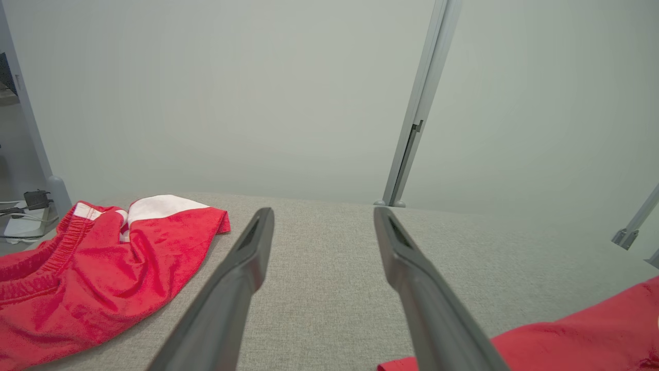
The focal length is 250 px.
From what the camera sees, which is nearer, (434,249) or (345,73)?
(434,249)

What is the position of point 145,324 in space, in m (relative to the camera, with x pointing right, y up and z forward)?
(-0.164, -0.113, 0.218)

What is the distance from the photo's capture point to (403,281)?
0.075 meters

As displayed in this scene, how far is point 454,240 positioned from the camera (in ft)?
1.332

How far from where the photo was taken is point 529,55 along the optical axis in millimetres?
645

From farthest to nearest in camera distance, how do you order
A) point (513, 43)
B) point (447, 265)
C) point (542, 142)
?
point (542, 142), point (513, 43), point (447, 265)

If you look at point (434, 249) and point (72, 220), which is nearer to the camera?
point (72, 220)

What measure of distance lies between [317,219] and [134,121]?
0.576m

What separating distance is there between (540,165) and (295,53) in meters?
0.828

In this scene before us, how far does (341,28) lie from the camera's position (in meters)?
0.584

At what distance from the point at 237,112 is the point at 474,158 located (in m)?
0.709

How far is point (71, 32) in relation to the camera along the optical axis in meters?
0.527

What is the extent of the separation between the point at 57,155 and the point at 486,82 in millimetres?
1187

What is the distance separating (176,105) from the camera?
0.625m

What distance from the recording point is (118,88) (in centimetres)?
59.3

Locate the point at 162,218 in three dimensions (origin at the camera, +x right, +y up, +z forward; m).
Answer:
(-0.208, -0.026, 0.308)

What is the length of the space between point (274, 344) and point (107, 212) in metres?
0.256

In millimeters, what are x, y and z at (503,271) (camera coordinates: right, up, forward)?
(240, -104, 344)

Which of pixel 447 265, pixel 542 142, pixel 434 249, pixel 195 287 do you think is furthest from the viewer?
pixel 542 142

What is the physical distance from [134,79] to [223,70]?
21.8cm

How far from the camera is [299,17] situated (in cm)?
56.6

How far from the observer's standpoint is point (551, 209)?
88.9 centimetres

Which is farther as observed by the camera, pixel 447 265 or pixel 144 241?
pixel 447 265
